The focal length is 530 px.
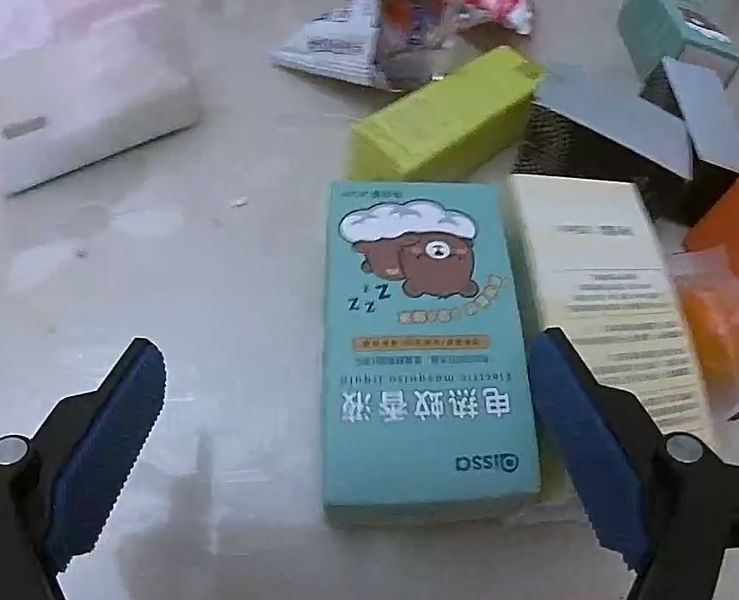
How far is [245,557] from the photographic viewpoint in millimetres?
135

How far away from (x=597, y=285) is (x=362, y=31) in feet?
0.452

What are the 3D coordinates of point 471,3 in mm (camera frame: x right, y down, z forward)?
(53, -145, 229)

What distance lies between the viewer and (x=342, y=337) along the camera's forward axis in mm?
120

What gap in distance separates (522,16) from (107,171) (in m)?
0.209

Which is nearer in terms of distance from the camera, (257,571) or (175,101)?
(257,571)

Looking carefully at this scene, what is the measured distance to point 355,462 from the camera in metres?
0.108

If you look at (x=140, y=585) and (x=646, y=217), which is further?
(x=646, y=217)

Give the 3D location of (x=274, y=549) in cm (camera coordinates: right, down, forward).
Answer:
(-2.5, 7.2, 13.7)

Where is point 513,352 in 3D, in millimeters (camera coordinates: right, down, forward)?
(34, 13, 121)

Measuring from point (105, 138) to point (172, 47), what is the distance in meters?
0.044

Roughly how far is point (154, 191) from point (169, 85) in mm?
41

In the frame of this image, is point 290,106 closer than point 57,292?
No

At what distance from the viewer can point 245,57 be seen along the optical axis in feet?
0.747

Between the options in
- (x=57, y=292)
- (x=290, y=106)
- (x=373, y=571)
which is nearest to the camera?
(x=373, y=571)

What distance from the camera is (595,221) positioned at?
14.6 cm

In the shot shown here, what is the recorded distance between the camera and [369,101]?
0.223 meters

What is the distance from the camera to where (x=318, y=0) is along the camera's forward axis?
0.258 metres

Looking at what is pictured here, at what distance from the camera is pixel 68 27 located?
0.141 metres

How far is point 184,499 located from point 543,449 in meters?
0.098

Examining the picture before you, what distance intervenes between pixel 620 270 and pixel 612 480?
7.9cm

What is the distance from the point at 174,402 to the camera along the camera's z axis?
0.500 ft

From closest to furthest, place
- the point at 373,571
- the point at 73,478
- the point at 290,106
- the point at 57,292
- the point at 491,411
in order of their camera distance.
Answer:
the point at 73,478 → the point at 491,411 → the point at 373,571 → the point at 57,292 → the point at 290,106
